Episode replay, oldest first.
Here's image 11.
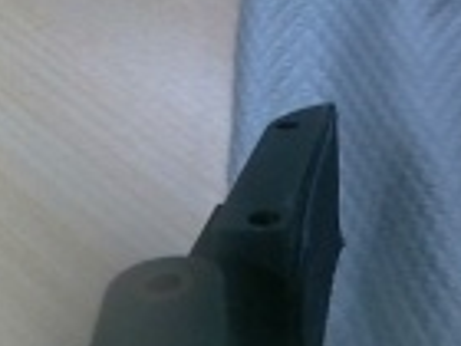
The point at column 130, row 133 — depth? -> It's roughly 5.8 inches from the lens.
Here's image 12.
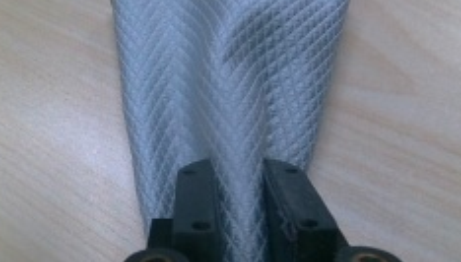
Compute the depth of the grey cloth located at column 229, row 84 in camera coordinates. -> Around 4.0 inches.
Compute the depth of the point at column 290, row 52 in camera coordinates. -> The point at column 290, row 52 sits about 4.4 inches away.
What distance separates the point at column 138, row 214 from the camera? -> Estimated at 4.4 inches.
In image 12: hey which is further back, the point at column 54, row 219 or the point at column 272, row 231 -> The point at column 54, row 219.
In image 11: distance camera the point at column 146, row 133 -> The point at column 146, row 133 sits about 5.7 inches away.
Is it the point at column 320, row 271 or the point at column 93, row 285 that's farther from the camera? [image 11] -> The farther one is the point at column 93, row 285.
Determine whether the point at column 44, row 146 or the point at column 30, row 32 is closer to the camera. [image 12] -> The point at column 44, row 146 is the nearer one.
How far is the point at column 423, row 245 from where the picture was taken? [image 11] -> Looks like 4.5 inches.
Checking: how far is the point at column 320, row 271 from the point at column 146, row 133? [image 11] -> 2.8 inches
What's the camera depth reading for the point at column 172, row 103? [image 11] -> It's roughly 5.8 inches from the lens.
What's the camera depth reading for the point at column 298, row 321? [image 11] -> The depth is 2.8 inches.
